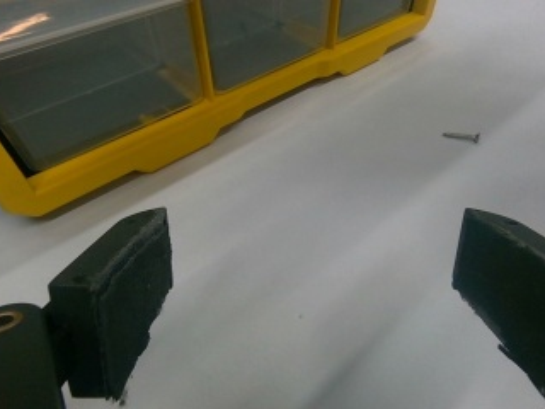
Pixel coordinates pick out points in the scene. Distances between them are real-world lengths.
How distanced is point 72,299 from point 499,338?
3.53 inches

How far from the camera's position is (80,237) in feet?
0.745

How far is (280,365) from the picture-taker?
175 mm

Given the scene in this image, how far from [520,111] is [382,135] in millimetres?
124

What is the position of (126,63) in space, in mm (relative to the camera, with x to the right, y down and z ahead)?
(-84, -81, 214)

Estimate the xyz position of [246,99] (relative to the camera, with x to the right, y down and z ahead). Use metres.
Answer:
(-0.020, -0.079, 0.279)

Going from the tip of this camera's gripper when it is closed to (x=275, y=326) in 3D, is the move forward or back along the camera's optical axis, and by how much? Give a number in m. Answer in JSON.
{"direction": "forward", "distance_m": 0.075}

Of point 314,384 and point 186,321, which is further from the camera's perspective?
point 186,321

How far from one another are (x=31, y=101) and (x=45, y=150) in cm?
3.1

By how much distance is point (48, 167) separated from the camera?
22.0 cm

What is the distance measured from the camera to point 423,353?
17.6 cm

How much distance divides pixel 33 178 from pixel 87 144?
0.036m

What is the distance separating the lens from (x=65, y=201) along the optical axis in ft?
0.754

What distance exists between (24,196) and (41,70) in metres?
0.072

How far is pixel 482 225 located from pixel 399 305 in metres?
0.117

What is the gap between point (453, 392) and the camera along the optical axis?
0.539 ft

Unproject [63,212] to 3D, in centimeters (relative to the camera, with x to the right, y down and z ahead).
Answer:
(-13.4, 0.5, 24.0)

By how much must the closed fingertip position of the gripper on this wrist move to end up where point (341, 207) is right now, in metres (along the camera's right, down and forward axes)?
(0.032, -0.006, 0.125)

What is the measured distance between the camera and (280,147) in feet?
0.910

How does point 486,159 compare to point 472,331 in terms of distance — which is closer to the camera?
point 472,331

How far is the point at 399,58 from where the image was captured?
36.0 cm

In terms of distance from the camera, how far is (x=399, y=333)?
0.183 m

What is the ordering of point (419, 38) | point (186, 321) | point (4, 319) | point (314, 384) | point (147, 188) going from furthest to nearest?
point (419, 38), point (147, 188), point (186, 321), point (314, 384), point (4, 319)

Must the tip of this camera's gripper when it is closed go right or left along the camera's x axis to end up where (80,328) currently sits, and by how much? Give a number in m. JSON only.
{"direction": "left", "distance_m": 0.046}

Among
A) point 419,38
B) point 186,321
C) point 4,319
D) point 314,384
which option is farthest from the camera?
point 419,38

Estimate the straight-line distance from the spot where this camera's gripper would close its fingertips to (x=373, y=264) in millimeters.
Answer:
110

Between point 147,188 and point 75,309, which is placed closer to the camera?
point 75,309
